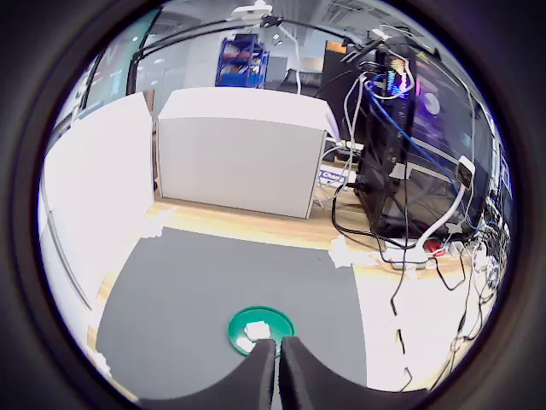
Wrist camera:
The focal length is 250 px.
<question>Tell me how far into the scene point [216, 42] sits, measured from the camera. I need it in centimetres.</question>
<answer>About 293.9 cm.</answer>
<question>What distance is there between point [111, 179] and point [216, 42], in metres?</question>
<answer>Looks like 4.060 m.</answer>
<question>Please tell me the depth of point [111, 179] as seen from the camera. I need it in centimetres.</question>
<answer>29.9 cm.</answer>
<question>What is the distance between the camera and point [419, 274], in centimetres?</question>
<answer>It's about 37.8 cm away.</answer>
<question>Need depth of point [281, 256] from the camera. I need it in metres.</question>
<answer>Somewhere near 0.403 m.</answer>
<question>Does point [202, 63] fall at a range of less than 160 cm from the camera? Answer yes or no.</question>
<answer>No.</answer>
